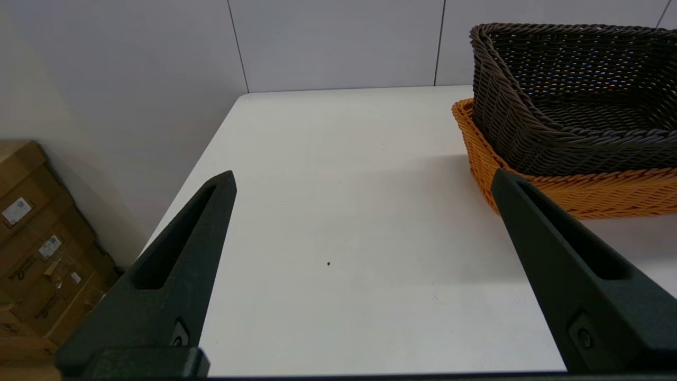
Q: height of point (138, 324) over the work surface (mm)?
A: Its height is 233 millimeters.
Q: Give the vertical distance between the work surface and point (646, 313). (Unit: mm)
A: Its height is 231 millimeters.
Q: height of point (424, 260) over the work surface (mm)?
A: Its height is 0 millimeters.
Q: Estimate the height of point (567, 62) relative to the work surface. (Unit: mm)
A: It's 119 millimeters up.
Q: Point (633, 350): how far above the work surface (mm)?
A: Its height is 228 millimeters.
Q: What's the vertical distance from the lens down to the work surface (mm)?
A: The camera is at 292 millimeters.
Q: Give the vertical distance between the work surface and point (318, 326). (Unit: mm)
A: Its height is 0 millimeters.
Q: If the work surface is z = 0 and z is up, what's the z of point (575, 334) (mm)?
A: Its height is 215 millimeters.
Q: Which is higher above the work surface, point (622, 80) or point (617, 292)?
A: Point (617, 292) is higher.
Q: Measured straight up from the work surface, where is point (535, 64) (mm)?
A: Its height is 119 millimeters.
